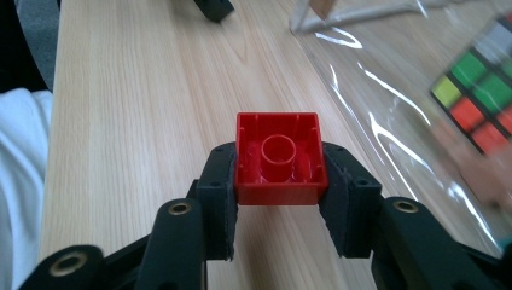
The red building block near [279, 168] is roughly 1 in across.
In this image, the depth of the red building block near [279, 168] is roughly 3 in.
